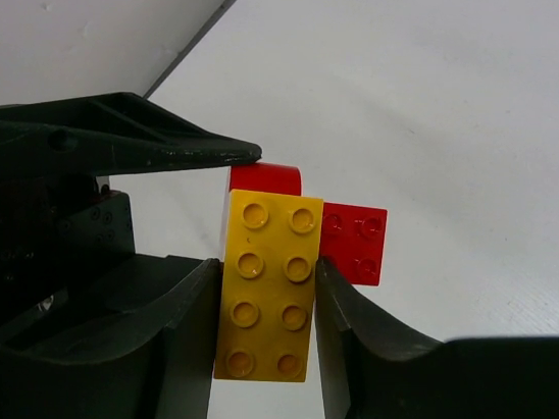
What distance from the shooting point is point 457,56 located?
462 mm

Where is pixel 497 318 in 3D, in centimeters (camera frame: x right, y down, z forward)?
(19.6, 9.8, 35.7)

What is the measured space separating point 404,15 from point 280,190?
43.9 centimetres

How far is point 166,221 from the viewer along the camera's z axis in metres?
0.563

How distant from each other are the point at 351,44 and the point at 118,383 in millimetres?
548

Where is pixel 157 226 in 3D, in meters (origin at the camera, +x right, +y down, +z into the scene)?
(-0.171, 0.024, 0.567)

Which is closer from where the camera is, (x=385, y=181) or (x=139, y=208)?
(x=385, y=181)

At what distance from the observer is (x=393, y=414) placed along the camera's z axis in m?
0.052

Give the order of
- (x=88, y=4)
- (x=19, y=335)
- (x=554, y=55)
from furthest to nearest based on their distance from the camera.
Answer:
1. (x=88, y=4)
2. (x=554, y=55)
3. (x=19, y=335)

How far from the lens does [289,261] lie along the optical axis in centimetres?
13.2

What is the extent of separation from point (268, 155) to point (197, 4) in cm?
37.6

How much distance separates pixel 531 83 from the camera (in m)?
0.415

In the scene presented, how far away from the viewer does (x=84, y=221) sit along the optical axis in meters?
0.196

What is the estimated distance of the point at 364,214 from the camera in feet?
0.637

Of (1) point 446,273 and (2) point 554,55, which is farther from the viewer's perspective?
(2) point 554,55

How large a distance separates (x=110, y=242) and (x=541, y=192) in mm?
377

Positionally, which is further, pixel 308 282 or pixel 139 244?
pixel 139 244

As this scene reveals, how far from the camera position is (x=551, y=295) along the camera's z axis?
346 millimetres

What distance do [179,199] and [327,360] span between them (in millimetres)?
498

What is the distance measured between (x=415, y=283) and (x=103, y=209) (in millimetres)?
304

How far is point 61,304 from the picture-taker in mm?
188

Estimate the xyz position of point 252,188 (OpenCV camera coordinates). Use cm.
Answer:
(-1.2, -0.9, 17.6)

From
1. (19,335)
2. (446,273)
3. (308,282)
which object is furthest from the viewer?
(446,273)
